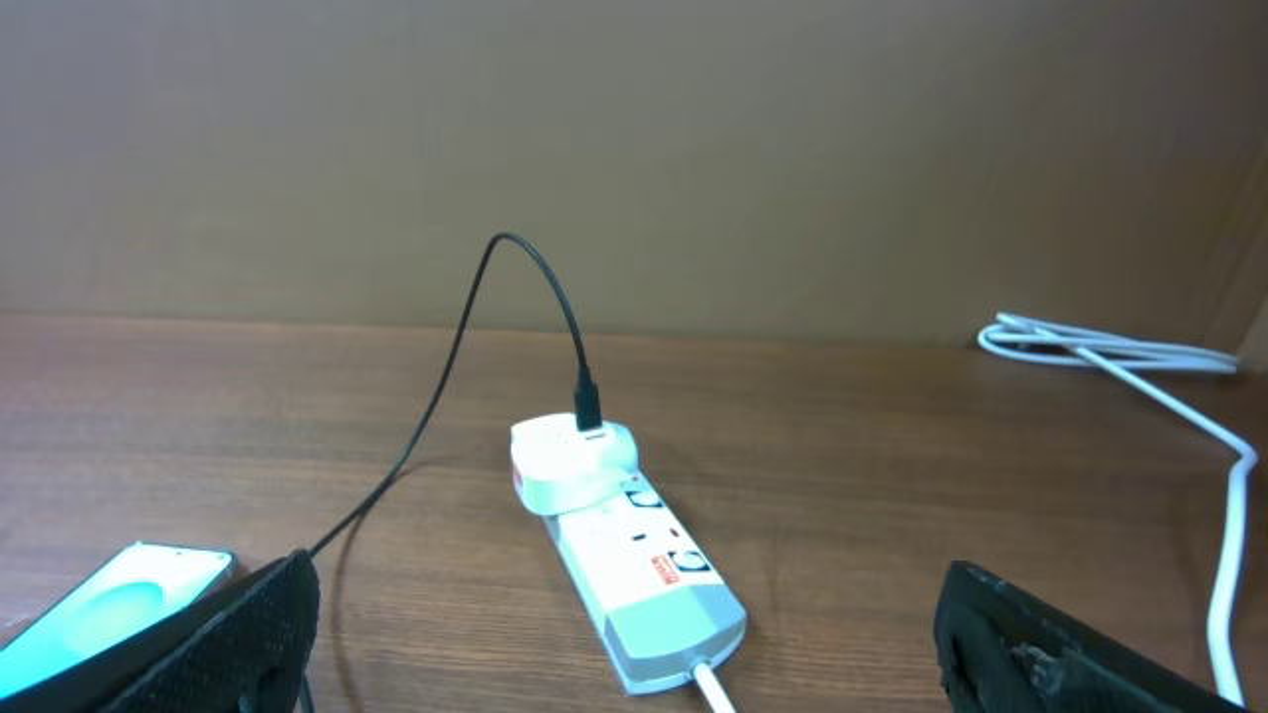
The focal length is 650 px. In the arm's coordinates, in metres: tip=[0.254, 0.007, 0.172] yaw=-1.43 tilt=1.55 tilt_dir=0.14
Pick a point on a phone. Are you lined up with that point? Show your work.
Phone: at (155, 575)
Where the gripper would land if lowered vertically: below the image
Gap right in the image ~ -0.244 m
Gap up in the image ~ 0.176 m
Image right, in the arm's axes = (cos(yaw), sin(yaw)) = (cos(-1.43), sin(-1.43)) = (0.140, -0.990)
Image up, in the arm's axes = (-sin(yaw), cos(yaw)) = (0.990, 0.140)
Move = gap right * image right + gap up * image up = -0.244 * (0.140, -0.990) + 0.176 * (0.990, 0.140) = (0.140, 0.266) m
Target = tip + move = (0.254, 0.007) + (0.140, 0.266) = (0.394, 0.273) m
Length of the move = sqrt(0.140**2 + 0.266**2) = 0.301 m
Lined up (within 0.02 m)? 0.301 >= 0.02, so no
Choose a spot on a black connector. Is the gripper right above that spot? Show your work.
Black connector: at (587, 393)
Where the gripper would land if lowered vertically: below the image
Gap right in the image ~ -0.023 m
Gap up in the image ~ 0.250 m
Image right, in the arm's axes = (cos(yaw), sin(yaw)) = (cos(-1.43), sin(-1.43)) = (0.140, -0.990)
Image up, in the arm's axes = (-sin(yaw), cos(yaw)) = (0.990, 0.140)
Move = gap right * image right + gap up * image up = -0.023 * (0.140, -0.990) + 0.250 * (0.990, 0.140) = (0.244, 0.058) m
Target = tip + move = (0.254, 0.007) + (0.244, 0.058) = (0.498, 0.065) m
Length of the move = sqrt(0.244**2 + 0.058**2) = 0.251 m
Lined up (within 0.02 m)? 0.251 >= 0.02, so no
